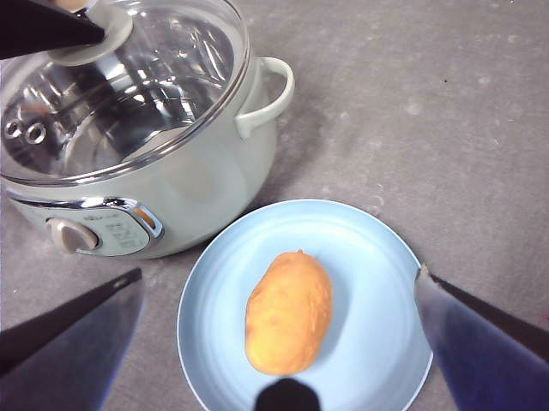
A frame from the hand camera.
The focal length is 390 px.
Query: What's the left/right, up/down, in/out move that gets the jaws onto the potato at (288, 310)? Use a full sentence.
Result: Measured from the fingertips in the gripper frame, the potato at (288, 310) lies 5 millimetres to the right, 92 millimetres down and 106 millimetres forward.
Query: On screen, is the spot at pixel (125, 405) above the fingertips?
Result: No.
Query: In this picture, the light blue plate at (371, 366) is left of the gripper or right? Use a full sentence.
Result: To line up with the light blue plate at (371, 366), the gripper must shift right.
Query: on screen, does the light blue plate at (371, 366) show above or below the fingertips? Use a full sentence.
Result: In the picture, the light blue plate at (371, 366) is below the fingertips.
